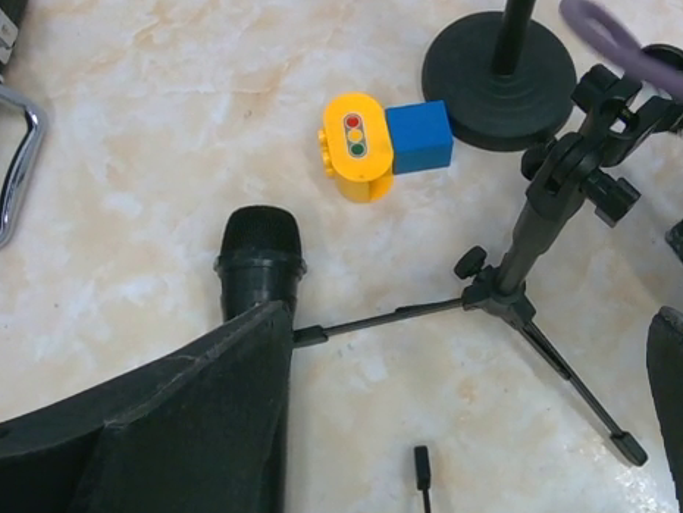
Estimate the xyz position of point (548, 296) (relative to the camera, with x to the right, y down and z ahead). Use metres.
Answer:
(0.130, 0.025, 0.385)

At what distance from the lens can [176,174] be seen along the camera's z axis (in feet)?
1.42

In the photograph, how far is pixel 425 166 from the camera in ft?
1.36

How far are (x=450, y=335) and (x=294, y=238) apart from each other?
0.11m

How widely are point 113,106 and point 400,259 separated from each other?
0.22 meters

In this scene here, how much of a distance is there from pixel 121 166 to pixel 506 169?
24.9 centimetres

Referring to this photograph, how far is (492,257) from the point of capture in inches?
15.58

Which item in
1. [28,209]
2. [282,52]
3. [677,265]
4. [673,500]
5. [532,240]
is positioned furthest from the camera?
[282,52]

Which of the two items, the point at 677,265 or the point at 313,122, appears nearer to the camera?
the point at 677,265

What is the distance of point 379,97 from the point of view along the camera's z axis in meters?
0.44

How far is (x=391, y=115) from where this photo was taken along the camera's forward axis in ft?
1.31

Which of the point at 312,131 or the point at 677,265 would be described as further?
the point at 312,131

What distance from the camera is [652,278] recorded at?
1.256 feet

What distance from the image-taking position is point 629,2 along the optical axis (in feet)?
1.50

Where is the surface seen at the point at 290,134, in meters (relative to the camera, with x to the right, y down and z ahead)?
(-0.032, -0.082, 0.436)

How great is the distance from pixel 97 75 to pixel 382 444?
310mm

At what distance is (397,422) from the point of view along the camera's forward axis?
0.37 metres

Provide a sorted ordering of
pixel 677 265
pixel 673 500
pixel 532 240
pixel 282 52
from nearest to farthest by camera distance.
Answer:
pixel 532 240, pixel 673 500, pixel 677 265, pixel 282 52

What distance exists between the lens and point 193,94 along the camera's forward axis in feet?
1.48

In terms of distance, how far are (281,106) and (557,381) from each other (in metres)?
0.26

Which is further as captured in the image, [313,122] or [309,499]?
[313,122]

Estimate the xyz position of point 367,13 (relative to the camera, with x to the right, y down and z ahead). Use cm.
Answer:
(2.0, -17.8, 46.7)

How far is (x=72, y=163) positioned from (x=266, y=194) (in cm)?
12.4
